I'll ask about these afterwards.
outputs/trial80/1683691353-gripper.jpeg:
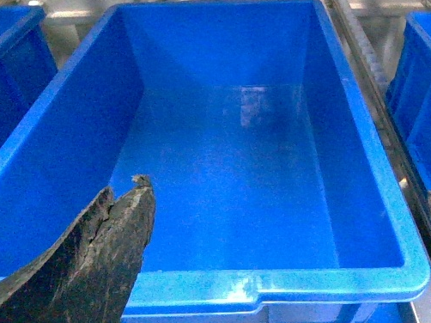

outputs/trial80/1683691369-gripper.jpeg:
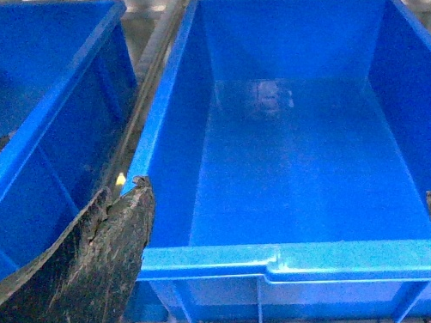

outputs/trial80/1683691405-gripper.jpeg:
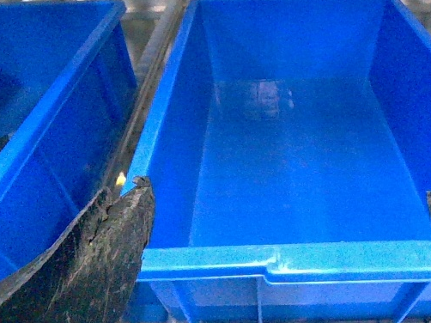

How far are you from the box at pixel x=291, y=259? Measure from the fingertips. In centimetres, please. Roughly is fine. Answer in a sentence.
It measures 14 centimetres.
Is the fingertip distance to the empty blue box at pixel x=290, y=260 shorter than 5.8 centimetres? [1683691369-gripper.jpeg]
No
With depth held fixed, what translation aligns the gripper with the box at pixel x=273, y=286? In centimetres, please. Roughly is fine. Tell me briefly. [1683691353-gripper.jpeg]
0 centimetres to the left and 13 centimetres down.
